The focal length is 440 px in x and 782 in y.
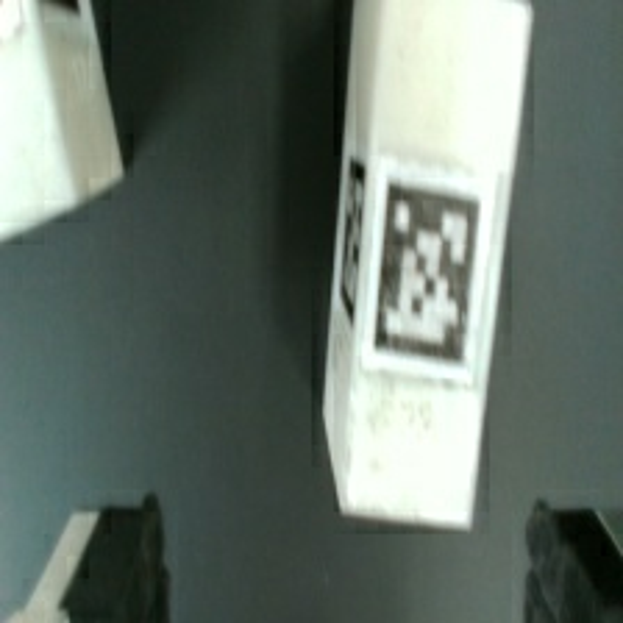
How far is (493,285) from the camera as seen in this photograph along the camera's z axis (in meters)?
0.091

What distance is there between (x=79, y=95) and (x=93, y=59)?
13 mm

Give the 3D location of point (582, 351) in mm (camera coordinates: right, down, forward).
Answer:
(79, 8, 130)

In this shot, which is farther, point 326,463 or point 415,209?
point 326,463

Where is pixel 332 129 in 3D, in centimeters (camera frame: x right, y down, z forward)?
(0.4, -2.6, 11.4)

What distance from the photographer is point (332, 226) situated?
4.61 inches

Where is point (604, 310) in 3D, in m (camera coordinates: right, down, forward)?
(0.085, 0.001, 0.129)

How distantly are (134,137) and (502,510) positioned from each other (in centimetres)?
12.0

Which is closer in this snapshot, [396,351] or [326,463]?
[396,351]

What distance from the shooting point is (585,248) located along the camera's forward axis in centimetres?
12.6

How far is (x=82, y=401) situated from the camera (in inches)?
4.57

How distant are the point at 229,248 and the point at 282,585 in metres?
0.058

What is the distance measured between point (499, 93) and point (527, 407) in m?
0.066

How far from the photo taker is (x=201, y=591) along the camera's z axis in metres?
0.127

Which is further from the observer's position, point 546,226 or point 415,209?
point 546,226

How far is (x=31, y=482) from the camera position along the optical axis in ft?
0.385

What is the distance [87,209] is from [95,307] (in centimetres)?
1.4

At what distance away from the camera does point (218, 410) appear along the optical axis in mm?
120

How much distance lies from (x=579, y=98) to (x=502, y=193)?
0.165 ft

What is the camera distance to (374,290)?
0.292 ft

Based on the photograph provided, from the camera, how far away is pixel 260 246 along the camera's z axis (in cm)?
11.6
